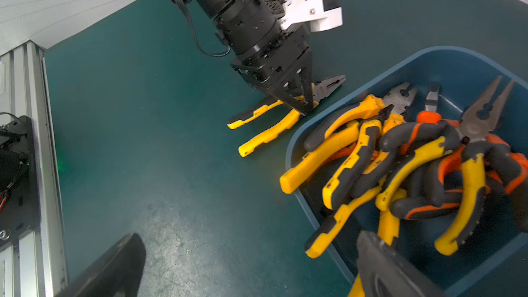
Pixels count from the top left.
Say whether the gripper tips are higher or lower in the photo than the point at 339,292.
higher
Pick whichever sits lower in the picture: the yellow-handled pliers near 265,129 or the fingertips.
the fingertips
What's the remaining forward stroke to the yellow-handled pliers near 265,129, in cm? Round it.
about 22 centimeters
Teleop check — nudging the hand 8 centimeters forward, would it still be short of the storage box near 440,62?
yes
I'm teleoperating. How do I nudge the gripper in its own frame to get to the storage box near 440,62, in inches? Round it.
right: 9 inches; up: 1 inch; forward: 8 inches
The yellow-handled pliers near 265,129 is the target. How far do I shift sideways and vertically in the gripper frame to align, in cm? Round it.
right: 3 centimeters; down: 7 centimeters
